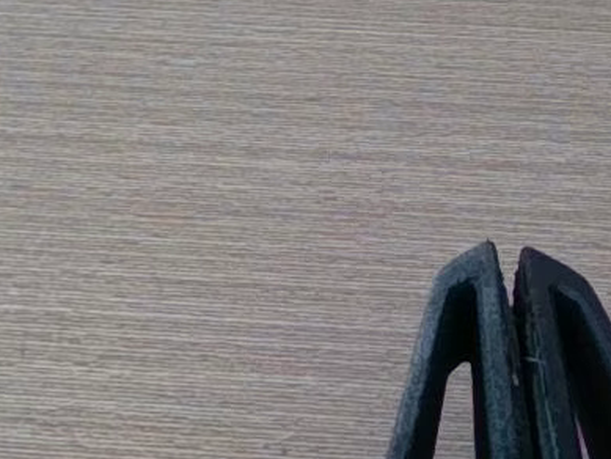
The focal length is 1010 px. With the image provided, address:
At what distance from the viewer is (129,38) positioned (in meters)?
0.203

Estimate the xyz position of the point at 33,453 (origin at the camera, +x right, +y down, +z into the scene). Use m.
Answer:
(-0.039, 0.033, 0.149)

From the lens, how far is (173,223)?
17.3cm

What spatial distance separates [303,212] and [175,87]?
0.130 ft

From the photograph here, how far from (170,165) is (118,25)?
1.53 inches

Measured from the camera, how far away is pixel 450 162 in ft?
0.577

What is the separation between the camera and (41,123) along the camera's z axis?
7.53 inches

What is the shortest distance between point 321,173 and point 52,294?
4.9cm

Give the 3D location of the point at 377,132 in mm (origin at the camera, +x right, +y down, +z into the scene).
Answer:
(13, -17, 182)

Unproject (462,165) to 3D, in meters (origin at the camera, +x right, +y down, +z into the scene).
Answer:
(0.028, -0.011, 0.175)

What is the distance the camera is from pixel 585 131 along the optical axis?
17.7 cm

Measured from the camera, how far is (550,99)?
0.183 metres

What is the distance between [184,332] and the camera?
0.160 meters

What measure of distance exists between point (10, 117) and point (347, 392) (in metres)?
0.085

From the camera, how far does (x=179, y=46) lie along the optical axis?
0.200 meters

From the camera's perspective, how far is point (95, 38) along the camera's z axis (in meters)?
0.204
